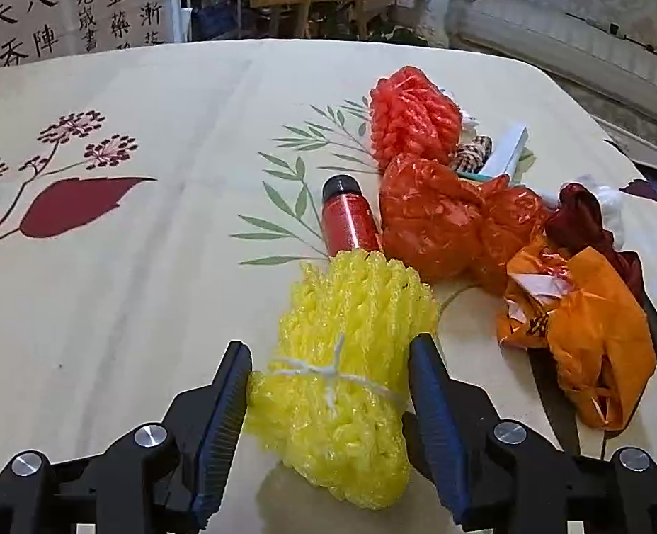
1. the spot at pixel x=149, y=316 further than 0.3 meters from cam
nope
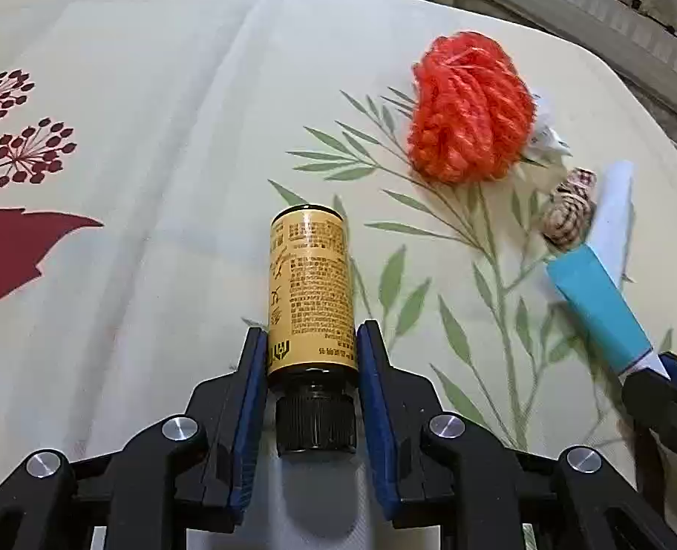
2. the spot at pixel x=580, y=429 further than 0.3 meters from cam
nope
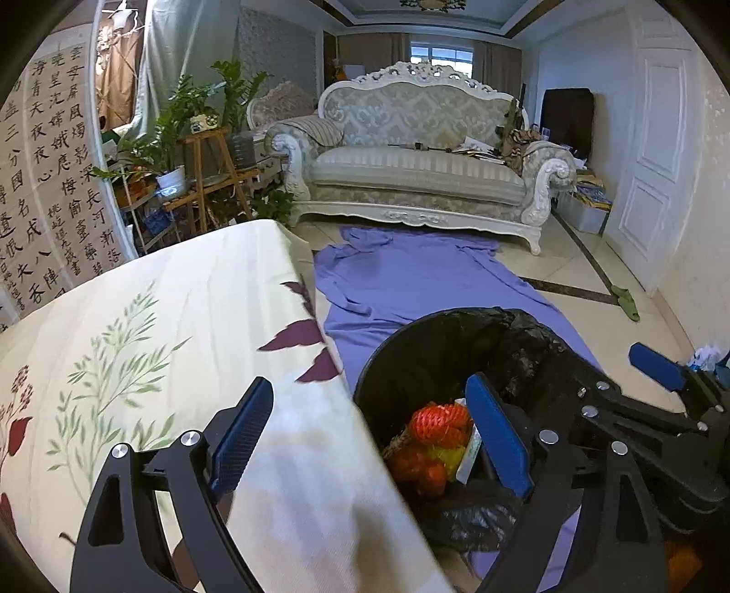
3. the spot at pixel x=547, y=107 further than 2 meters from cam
yep
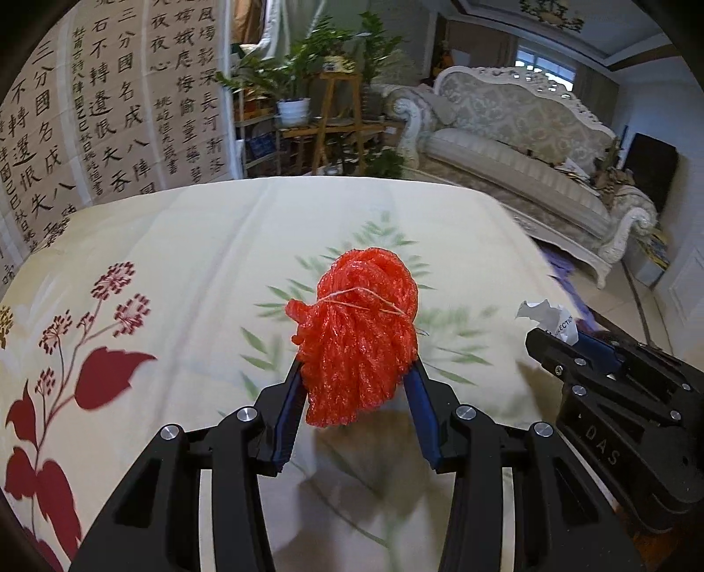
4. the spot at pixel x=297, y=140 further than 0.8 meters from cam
yep
